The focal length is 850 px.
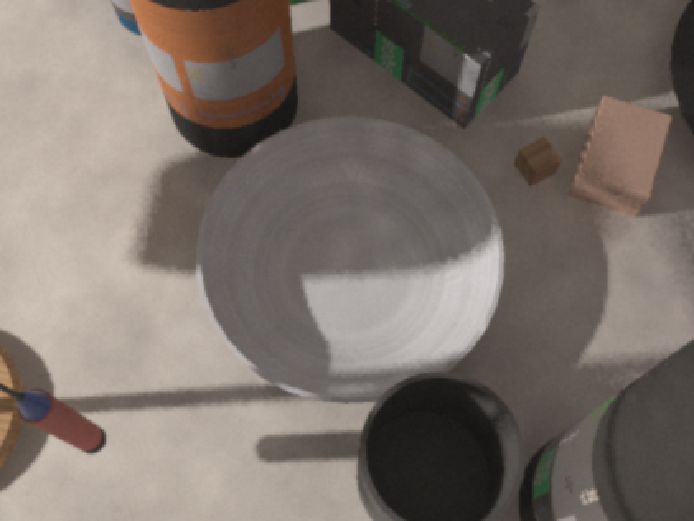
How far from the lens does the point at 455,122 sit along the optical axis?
0.579 m

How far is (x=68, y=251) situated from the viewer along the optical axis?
1.787 feet

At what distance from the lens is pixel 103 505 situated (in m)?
0.488

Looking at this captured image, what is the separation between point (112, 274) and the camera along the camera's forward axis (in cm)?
53.9

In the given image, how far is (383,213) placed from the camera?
551 mm

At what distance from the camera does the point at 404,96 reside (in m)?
0.588

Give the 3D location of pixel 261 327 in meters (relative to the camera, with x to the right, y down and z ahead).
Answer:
(-0.052, 0.040, 0.513)

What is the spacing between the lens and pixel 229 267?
52.1cm

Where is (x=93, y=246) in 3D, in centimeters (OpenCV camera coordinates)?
(-16.4, -0.9, 54.6)

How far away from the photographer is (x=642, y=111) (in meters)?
0.547

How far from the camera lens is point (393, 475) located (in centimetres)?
49.1

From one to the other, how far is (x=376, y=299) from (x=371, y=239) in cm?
4.0

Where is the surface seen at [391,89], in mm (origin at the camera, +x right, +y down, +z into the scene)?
(31, -118, 589)
